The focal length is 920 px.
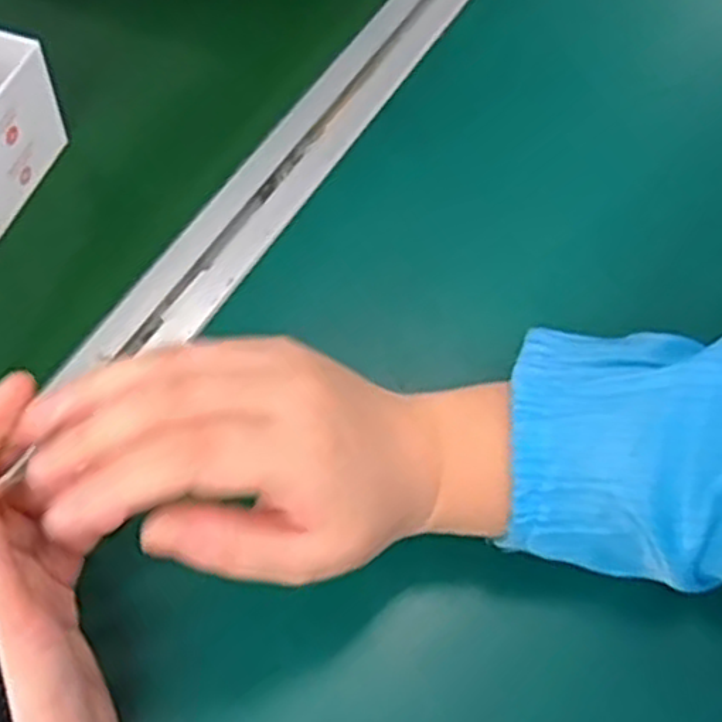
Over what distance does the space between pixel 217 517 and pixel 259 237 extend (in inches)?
7.86

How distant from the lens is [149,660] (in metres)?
0.356

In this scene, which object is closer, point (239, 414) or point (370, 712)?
point (239, 414)

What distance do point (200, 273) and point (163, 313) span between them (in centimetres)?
2.7

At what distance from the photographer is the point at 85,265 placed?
1.646 ft

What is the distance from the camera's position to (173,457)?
0.278 m

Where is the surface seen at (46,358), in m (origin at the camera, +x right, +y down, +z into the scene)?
(-0.179, -0.002, 0.509)

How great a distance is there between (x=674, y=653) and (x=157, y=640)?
195 mm

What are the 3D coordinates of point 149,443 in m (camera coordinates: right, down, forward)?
(-0.065, 0.024, 0.281)

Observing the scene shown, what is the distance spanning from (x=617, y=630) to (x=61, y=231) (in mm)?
330

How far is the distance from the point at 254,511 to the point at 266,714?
0.098 m

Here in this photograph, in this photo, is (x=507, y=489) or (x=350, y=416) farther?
(x=507, y=489)

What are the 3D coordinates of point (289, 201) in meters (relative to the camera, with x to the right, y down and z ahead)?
(-0.039, -0.085, 0.476)

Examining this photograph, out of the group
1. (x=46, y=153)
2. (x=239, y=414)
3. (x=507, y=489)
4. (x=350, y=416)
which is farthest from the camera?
(x=46, y=153)

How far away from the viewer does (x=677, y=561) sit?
1.157ft

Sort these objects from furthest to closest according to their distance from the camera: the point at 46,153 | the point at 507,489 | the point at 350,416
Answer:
the point at 46,153
the point at 507,489
the point at 350,416

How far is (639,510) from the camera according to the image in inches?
13.63

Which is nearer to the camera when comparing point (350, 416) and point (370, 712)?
point (350, 416)

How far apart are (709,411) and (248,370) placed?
0.561ft

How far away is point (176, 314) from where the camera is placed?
1.458 ft

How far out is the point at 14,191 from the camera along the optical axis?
0.452 m

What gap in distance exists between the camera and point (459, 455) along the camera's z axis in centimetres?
35.0

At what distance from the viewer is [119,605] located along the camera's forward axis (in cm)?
36.2
